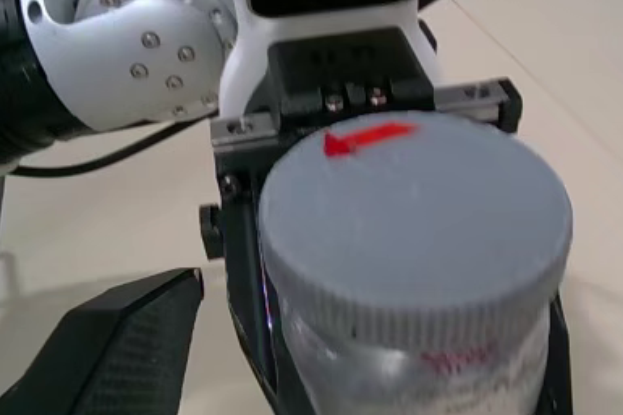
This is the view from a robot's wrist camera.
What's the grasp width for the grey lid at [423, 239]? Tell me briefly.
Approximately 0.05 metres.
